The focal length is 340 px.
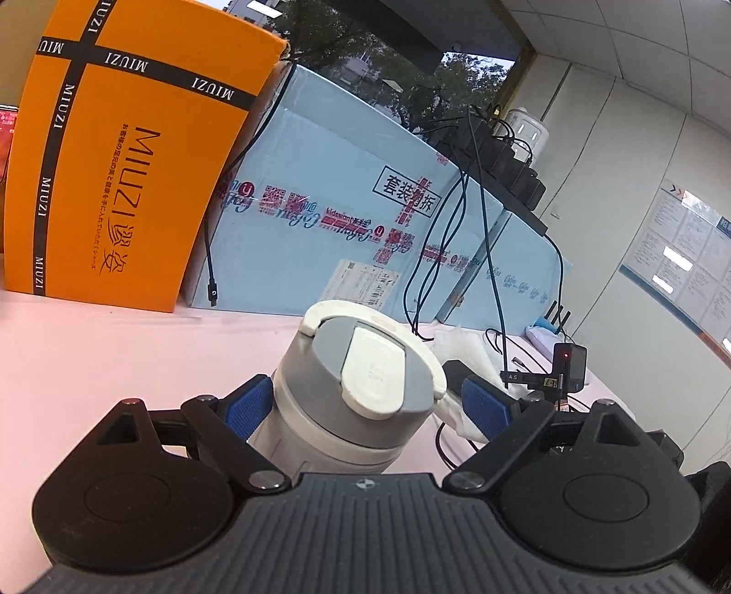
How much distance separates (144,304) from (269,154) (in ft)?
0.683

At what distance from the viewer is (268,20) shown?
2.513m

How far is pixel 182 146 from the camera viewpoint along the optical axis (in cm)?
24.0

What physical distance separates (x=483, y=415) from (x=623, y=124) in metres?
2.964

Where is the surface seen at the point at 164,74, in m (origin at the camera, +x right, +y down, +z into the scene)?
(-0.158, -0.175, 0.189)

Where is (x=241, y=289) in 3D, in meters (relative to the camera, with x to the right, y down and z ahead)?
(-0.151, -0.012, 0.394)

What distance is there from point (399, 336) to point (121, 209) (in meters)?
0.262

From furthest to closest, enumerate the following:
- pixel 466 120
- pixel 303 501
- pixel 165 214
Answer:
pixel 466 120, pixel 165 214, pixel 303 501

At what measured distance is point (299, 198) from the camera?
0.369m

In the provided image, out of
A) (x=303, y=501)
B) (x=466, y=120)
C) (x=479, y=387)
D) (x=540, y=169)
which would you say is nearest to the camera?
(x=303, y=501)

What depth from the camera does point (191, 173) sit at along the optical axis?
0.262 m

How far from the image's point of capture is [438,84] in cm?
334.0

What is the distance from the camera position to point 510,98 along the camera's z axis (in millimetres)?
2569

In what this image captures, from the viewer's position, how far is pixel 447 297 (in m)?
0.726

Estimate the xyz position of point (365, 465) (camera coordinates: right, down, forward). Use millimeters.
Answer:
(-1, 75, 142)

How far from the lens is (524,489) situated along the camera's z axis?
0.179ft

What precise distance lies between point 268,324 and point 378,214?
20.6 centimetres

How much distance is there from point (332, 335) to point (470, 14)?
135.55 inches

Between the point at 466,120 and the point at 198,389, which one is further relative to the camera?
the point at 466,120

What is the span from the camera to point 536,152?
80.19 inches

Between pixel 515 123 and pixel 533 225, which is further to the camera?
pixel 515 123

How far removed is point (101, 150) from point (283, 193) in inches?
7.86
